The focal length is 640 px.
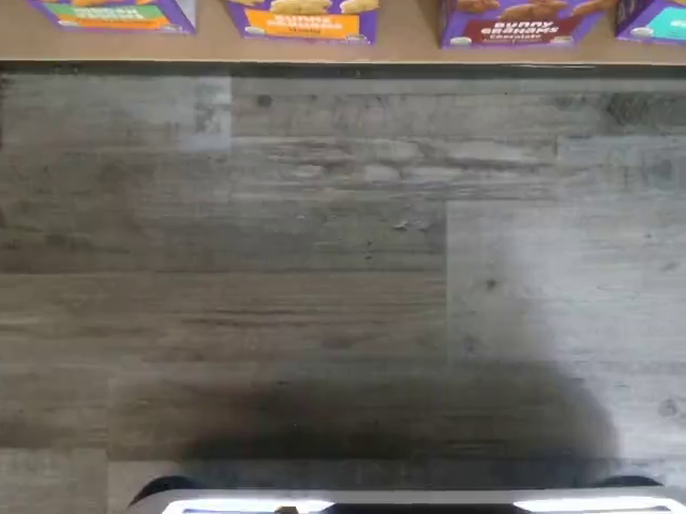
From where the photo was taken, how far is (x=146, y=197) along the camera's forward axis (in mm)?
746

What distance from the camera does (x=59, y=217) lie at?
2.449ft

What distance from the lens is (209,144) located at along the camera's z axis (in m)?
0.745

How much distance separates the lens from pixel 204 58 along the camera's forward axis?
0.675 meters

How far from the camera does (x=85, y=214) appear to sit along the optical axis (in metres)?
0.746

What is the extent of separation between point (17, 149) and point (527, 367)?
637mm

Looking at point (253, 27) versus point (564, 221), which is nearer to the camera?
point (253, 27)

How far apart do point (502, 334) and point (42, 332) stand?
528 mm

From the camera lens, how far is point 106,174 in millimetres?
746

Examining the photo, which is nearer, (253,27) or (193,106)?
(253,27)

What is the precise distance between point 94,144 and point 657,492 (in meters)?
0.662

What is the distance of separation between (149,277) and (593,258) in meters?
0.510

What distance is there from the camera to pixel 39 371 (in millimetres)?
747

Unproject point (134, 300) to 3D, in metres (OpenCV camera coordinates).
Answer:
(-0.251, 0.036, 0.746)

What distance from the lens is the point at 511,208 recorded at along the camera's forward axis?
0.744 meters

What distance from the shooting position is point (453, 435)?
29.32 inches

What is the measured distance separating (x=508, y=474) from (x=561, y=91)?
0.443 meters

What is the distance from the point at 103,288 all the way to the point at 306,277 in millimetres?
233

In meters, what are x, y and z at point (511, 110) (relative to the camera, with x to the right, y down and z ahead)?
(0.183, -0.181, 0.744)

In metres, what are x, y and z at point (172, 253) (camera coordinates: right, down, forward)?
(-0.208, -0.018, 0.746)
